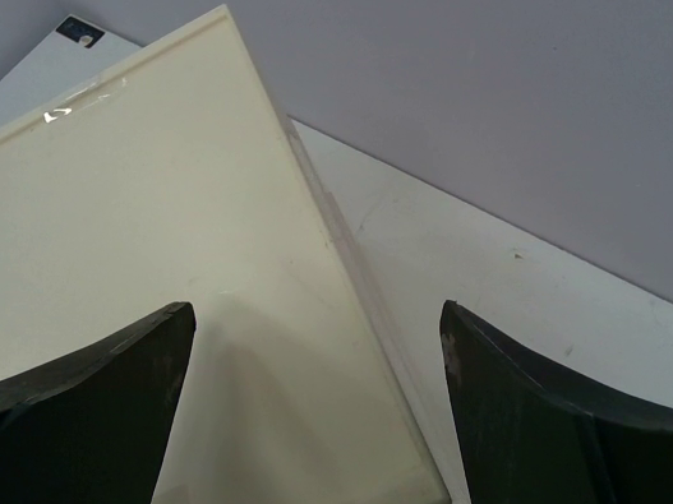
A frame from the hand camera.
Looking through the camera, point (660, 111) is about 9 in away.
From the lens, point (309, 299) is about 6 in away.
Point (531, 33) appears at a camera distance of 10 in.
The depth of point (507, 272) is 15 in.
